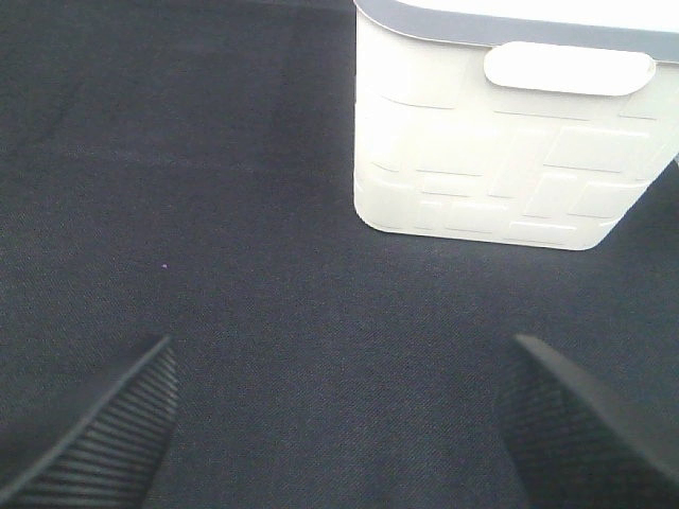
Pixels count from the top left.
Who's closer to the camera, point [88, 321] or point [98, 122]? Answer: point [88, 321]
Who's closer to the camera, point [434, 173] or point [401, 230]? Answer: point [434, 173]
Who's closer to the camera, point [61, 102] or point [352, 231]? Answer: point [352, 231]
